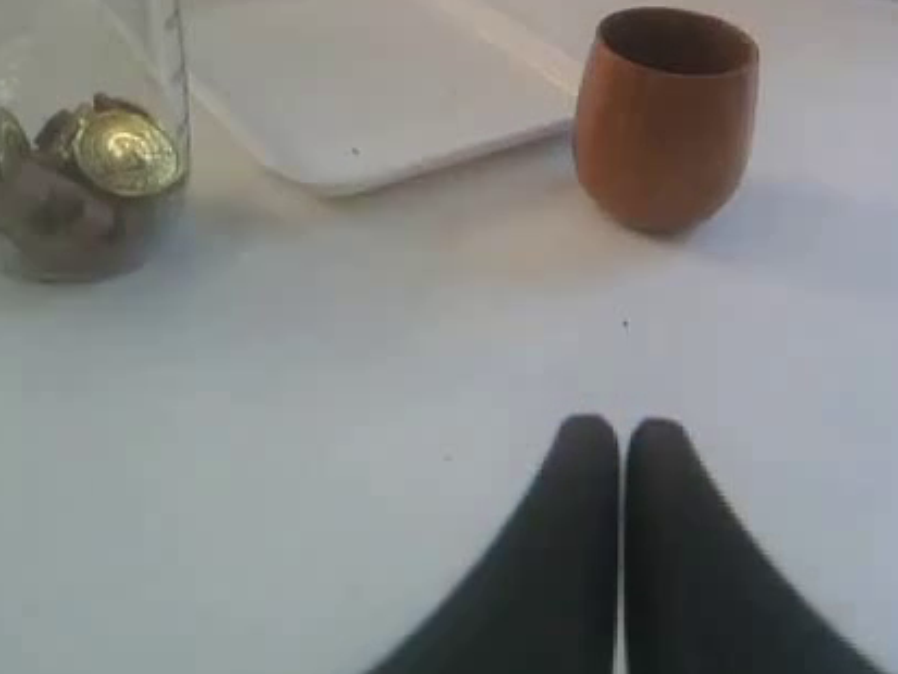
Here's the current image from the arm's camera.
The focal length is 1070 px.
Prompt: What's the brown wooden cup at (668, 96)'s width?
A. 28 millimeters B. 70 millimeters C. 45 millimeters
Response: B

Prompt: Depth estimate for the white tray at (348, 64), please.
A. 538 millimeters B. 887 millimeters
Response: A

